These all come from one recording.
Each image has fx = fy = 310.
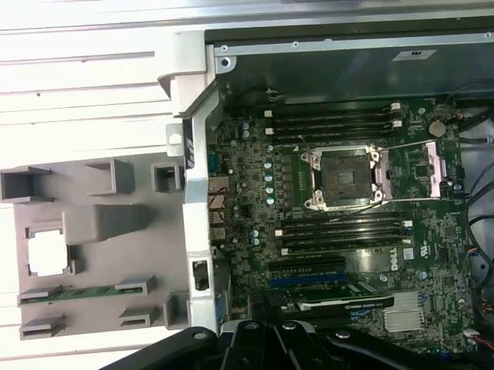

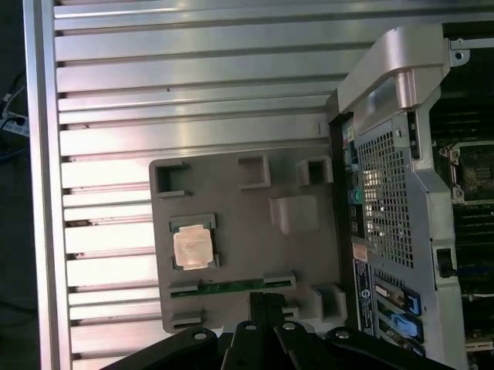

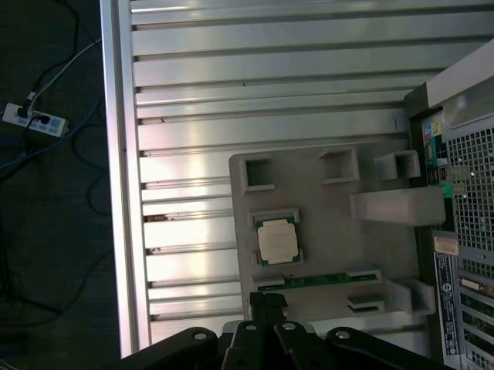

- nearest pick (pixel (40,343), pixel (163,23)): pixel (163,23)
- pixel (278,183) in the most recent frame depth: 36.6 centimetres
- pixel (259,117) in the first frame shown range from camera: 36.3 centimetres
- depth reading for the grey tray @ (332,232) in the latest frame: 36.6 centimetres
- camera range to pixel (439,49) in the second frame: 21.3 centimetres
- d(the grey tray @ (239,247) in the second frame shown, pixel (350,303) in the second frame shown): 14.6 centimetres
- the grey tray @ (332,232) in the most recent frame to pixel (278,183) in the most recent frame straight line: 8.7 centimetres
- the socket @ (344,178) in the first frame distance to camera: 36.1 centimetres
